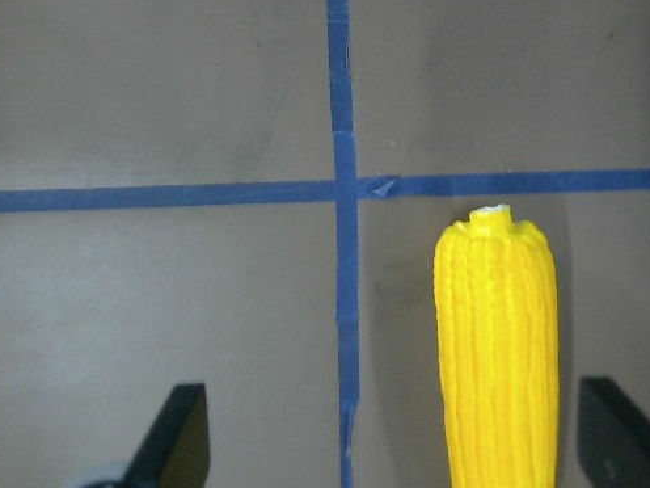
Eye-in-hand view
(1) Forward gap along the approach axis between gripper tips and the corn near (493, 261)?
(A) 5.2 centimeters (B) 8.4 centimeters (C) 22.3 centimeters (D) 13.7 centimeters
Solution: (B)
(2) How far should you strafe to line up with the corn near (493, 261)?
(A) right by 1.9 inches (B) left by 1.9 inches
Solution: (A)
